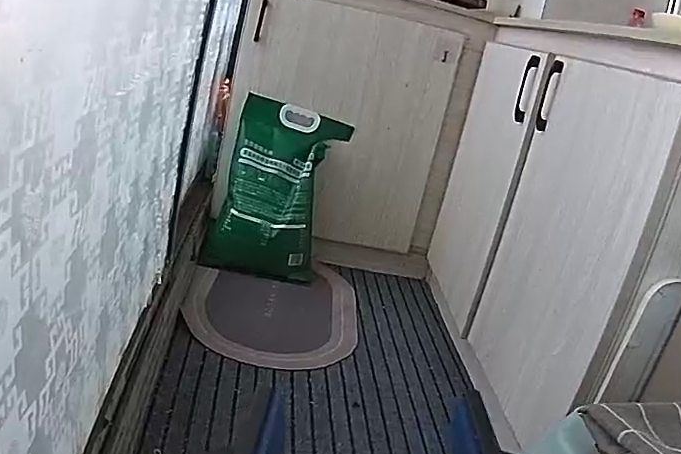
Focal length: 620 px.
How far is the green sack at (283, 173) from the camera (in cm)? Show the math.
Physical size ≈ 41.3 cm
Opposite edges: (255, 274), (302, 107)
Size in the image = √((302 - 255)² + (274 - 107)²) = 173 px
Depth = focal length × physical size / size in the image = 620 × 41.3 / 173 = 148.0 cm
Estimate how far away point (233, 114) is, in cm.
143.6
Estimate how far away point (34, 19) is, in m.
0.294
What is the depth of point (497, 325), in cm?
110.1
